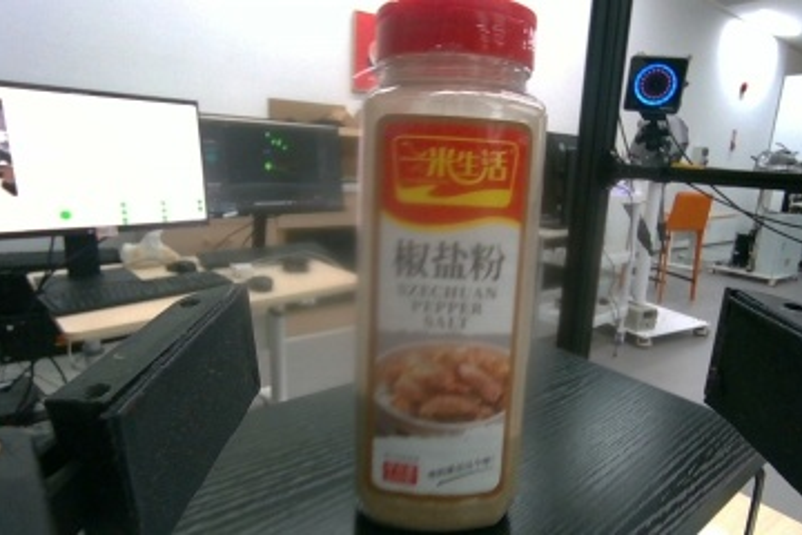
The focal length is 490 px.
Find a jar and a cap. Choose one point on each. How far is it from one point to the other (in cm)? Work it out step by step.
Jar: pixel (448, 268), depth ≈ 17.5 cm
Cap: pixel (455, 27), depth ≈ 16.3 cm
Gap in the image plane ≈ 8.1 cm
Depth gap = 17.5 - 16.3 = 1.2 cm
Distance = sqrt(gap in the image plane^2 + depth gap^2) = sqrt(8.1^2 + 1.2^2) = 8.2 cm
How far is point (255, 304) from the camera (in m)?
1.26
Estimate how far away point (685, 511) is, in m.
0.22
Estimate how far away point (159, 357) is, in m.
0.07
